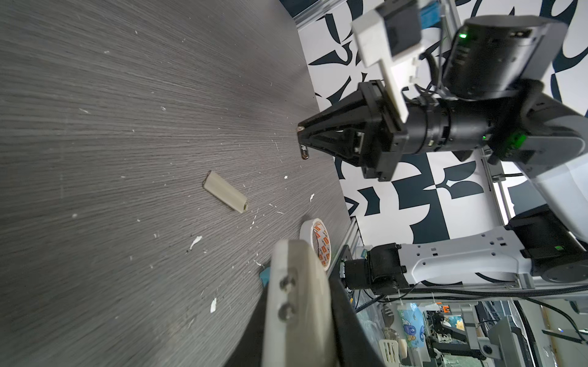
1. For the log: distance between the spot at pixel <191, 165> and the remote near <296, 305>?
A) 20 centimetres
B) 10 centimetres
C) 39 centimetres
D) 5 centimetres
A
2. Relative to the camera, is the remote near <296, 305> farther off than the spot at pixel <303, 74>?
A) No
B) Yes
A
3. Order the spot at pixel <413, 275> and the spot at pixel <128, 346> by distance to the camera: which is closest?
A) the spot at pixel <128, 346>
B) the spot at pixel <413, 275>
A
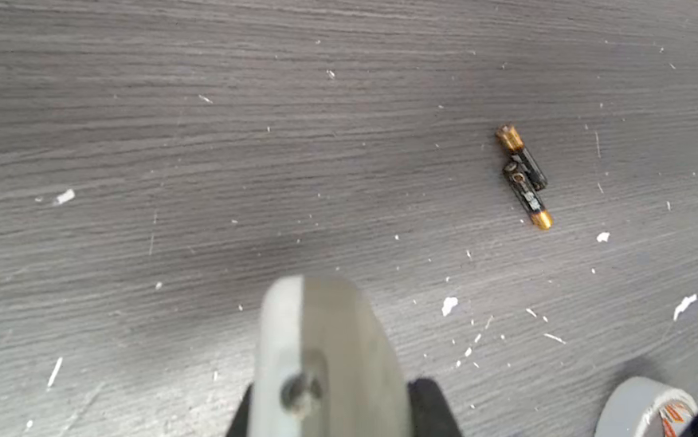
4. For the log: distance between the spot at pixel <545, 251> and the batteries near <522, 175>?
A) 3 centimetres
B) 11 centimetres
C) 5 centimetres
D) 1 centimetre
C
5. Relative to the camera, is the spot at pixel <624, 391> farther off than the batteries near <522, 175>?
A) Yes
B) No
A
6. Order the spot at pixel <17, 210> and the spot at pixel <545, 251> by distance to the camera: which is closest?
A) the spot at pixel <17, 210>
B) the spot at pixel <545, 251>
A
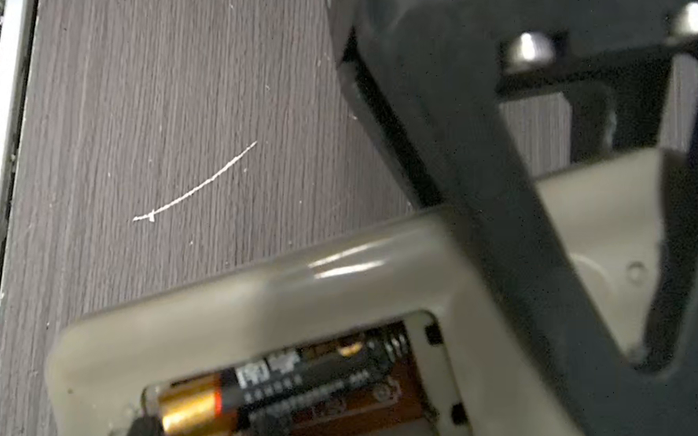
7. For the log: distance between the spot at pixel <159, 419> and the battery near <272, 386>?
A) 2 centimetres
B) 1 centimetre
A
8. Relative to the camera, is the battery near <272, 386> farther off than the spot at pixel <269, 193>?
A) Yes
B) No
B
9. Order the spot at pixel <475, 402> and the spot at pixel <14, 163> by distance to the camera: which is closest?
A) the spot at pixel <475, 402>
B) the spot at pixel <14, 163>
A
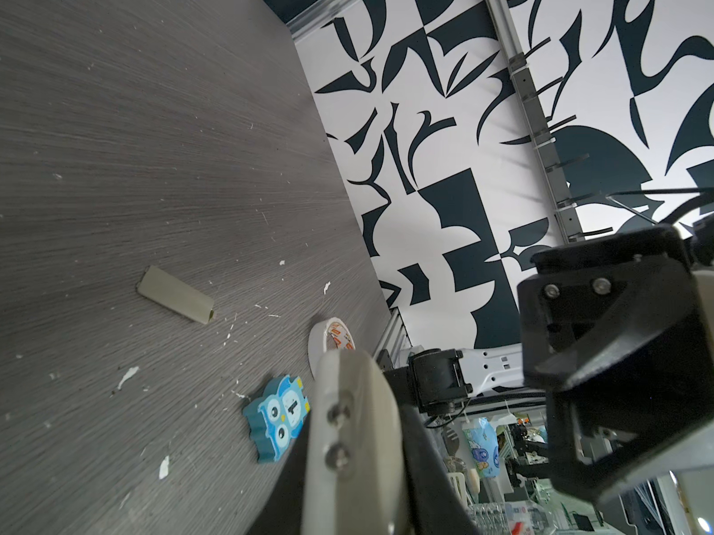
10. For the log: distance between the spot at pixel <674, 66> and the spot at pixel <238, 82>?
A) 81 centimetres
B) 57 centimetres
A
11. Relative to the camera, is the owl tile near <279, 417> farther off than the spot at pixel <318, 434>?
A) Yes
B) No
A
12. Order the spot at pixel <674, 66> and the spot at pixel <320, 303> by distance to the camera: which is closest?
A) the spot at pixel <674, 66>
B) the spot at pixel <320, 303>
B
